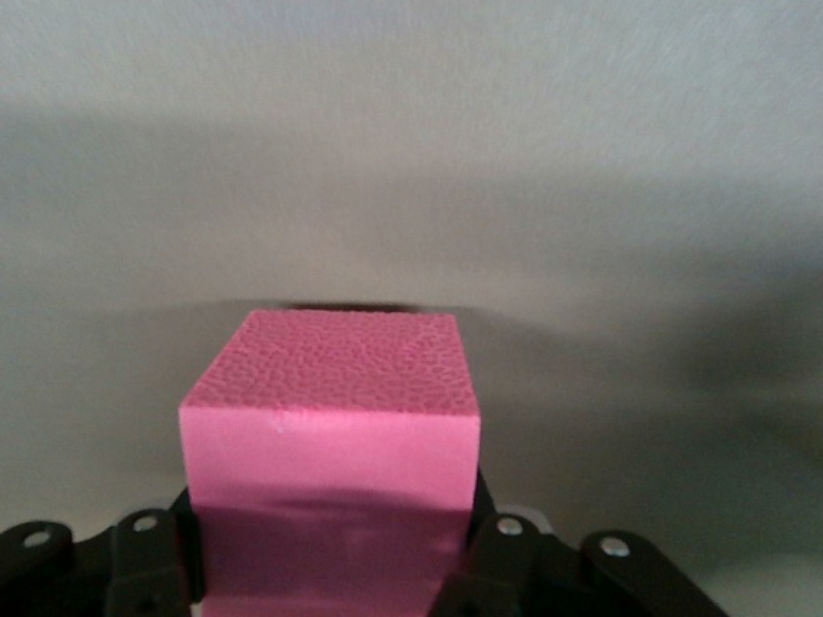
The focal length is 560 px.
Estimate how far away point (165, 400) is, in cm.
18.8
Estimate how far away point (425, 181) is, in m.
0.166
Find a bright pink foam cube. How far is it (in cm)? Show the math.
Location: (332, 423)
Edges: (185, 463), (475, 463)
Span in pixels = 475 - 185 = 290 px
Real span: about 5.9 cm
Depth = focal length * real span / span in pixels = 560 * 5.9 / 290 = 11.4 cm
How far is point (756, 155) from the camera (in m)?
0.166
